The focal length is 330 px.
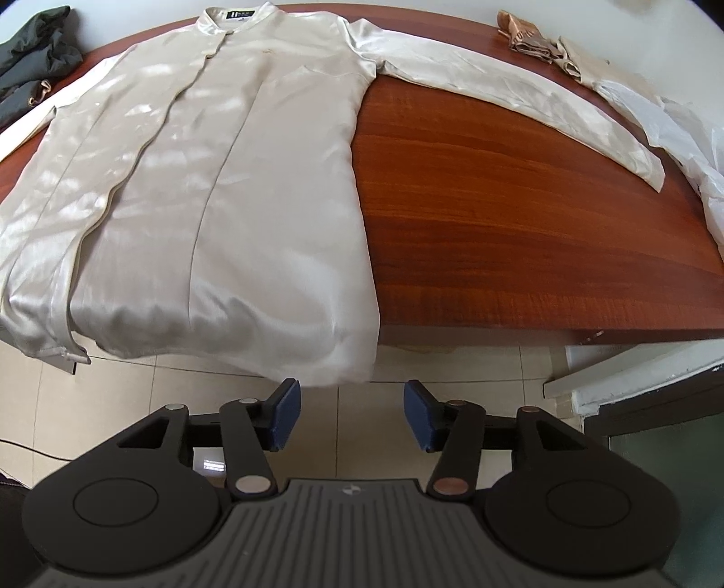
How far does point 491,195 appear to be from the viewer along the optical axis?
282 millimetres

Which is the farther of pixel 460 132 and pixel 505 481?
pixel 460 132

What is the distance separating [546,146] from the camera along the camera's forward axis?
325mm

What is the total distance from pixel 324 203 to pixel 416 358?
84.9cm

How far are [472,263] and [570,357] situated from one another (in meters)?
0.982

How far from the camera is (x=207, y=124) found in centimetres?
30.0

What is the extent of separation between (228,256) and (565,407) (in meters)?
1.149

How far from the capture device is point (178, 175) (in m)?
0.270

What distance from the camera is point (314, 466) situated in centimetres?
88.9

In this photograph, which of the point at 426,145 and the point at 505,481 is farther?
the point at 426,145

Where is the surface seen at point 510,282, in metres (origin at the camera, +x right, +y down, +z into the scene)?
(0.125, -0.020, 0.247)

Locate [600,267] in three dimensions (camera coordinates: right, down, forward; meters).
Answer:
(0.240, -0.039, 0.262)

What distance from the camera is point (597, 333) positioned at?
246 millimetres

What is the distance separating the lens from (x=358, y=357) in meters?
0.217

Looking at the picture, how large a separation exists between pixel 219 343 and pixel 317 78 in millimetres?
327

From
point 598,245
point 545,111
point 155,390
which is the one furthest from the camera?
point 155,390

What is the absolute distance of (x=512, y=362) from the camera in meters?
1.049

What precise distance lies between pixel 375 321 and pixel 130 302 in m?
0.188

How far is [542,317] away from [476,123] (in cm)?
23.6

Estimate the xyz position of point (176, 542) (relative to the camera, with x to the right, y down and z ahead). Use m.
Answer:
(-0.028, 0.037, 0.038)

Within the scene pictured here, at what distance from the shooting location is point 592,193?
30.2cm

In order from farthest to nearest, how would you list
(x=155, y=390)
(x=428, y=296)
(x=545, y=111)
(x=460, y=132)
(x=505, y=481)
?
(x=155, y=390) → (x=545, y=111) → (x=460, y=132) → (x=428, y=296) → (x=505, y=481)

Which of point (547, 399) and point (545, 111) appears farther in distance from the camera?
point (547, 399)
